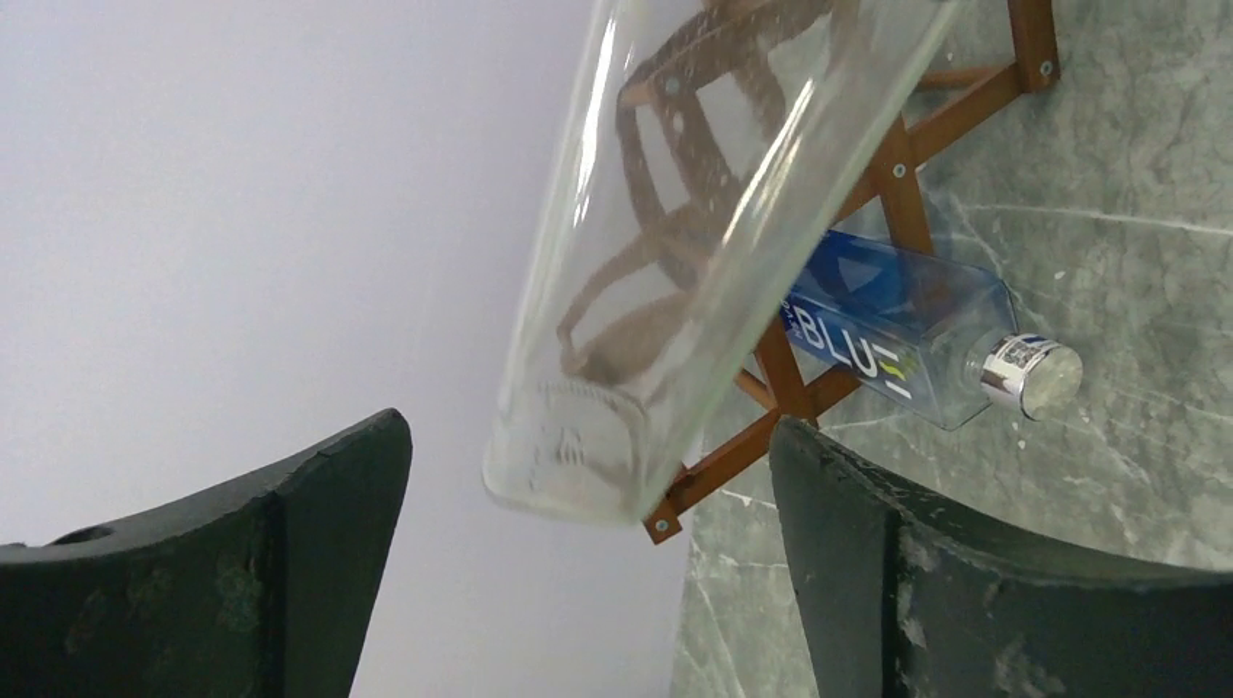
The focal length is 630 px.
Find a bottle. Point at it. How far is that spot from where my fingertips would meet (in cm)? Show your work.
Where the fingertips would meet: at (589, 427), depth ~ 14.9 cm
Bottle: at (900, 313), depth ~ 30.6 cm
Forward = object depth - fingertip depth = 30.6 - 14.9 = 15.7 cm
Right of the fingertips ~ 14.6 cm
Down from the fingertips ~ -3.7 cm
Total distance = sqrt(forward**2 + right**2 + down**2) = sqrt(15.7**2 + 14.6**2 + (-3.7)**2) = 21.8 cm
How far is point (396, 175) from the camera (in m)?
0.57
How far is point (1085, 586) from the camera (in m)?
0.05
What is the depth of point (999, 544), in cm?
7.6
